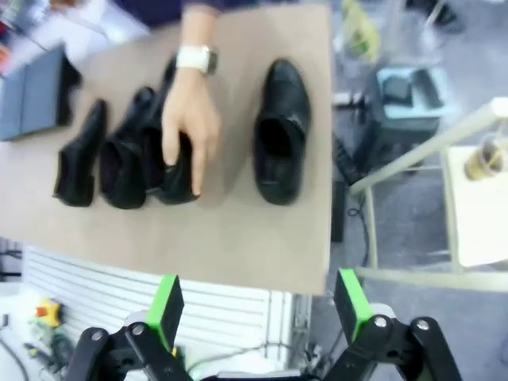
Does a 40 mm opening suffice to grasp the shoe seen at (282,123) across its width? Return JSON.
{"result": false}

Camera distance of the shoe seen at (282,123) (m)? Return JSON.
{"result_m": 0.415}

